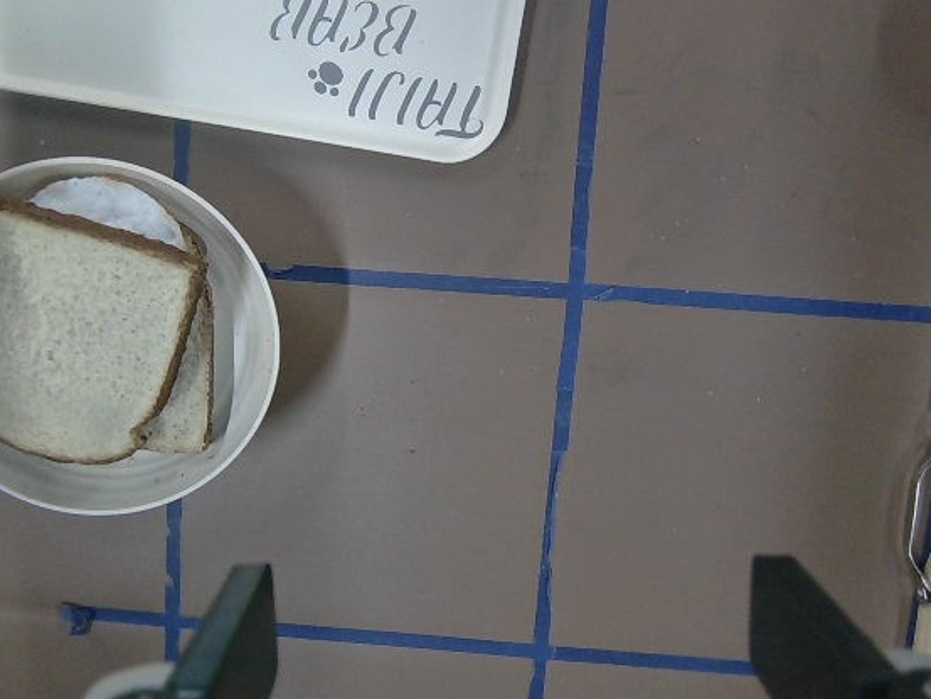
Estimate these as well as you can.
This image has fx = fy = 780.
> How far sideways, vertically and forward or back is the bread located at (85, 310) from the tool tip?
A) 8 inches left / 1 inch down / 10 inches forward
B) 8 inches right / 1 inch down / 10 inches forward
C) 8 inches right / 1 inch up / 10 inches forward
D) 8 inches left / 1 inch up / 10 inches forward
D
